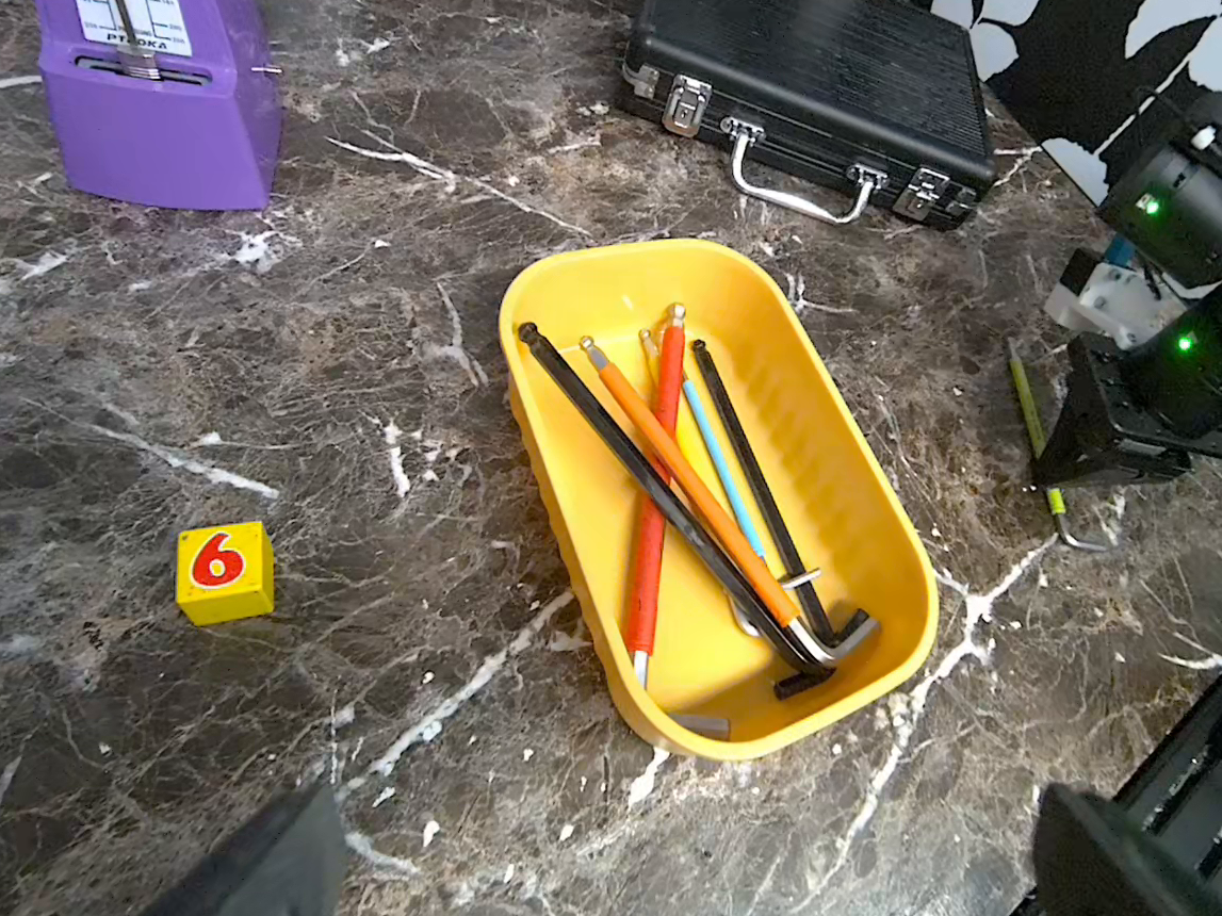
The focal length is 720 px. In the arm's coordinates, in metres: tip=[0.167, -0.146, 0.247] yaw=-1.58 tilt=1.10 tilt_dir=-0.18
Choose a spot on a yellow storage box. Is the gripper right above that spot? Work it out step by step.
Yellow storage box: pixel (798, 374)
Spot straight below the gripper: (516, 903)
Gap right in the image ≈ 0.111 m
Gap up in the image ≈ 0.222 m
Image right, in the arm's axes = (cos(yaw), sin(yaw)) = (cos(-1.58), sin(-1.58)) = (-0.009, -1.000)
Image up, in the arm's axes = (-sin(yaw), cos(yaw)) = (1.000, -0.009)
Move = gap right × image right + gap up × image up = 0.111 × (-0.009, -1.000) + 0.222 × (1.000, -0.009) = (0.221, -0.113) m
New position = tip + move = (0.167, -0.146) + (0.221, -0.113) = (0.388, -0.259) m
Distance to move = √(0.221² + (-0.113)²) = 0.248 m
Lined up (within 0.02 m)? 0.248 ≥ 0.02, so no
